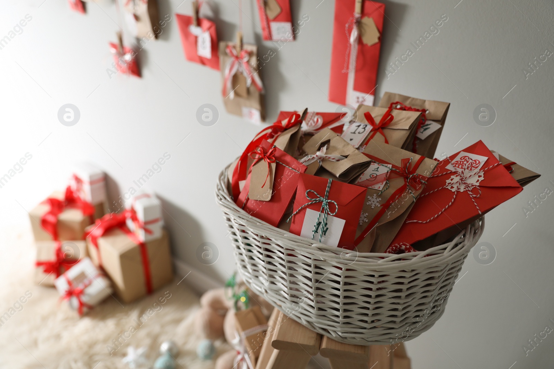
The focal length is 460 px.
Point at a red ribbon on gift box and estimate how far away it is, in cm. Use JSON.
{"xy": [407, 186], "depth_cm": 69.3}
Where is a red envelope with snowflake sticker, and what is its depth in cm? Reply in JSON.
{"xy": [458, 193], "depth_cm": 67.5}
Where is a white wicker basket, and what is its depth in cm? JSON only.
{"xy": [346, 279], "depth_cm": 64.2}
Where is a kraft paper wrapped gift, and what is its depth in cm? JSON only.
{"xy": [389, 193], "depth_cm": 69.7}
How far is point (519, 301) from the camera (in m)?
0.950
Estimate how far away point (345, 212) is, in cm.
65.9
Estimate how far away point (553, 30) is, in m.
0.765
